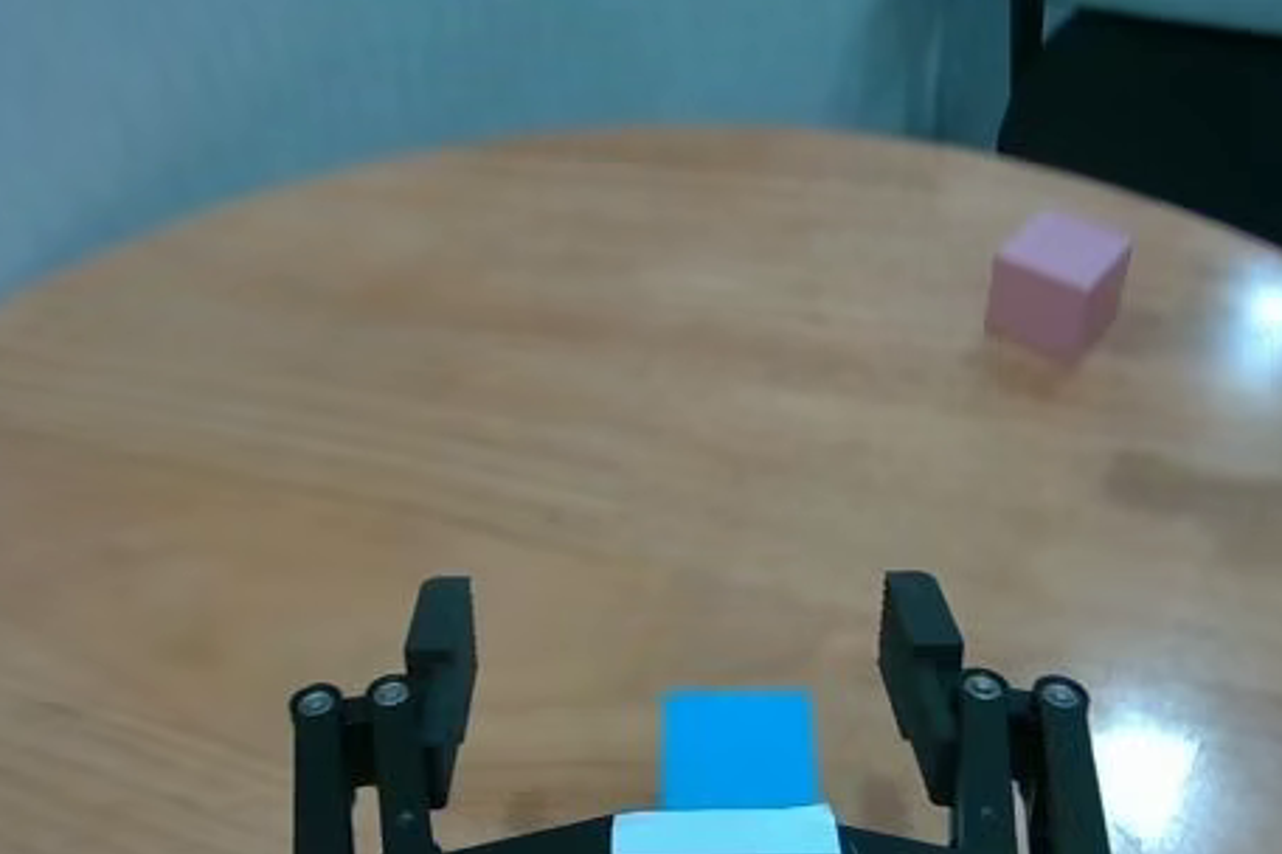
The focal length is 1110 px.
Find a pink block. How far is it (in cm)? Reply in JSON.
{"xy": [1061, 268], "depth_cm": 32.4}
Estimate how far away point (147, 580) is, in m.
0.30
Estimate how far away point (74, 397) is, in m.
0.37
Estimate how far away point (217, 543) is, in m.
0.31
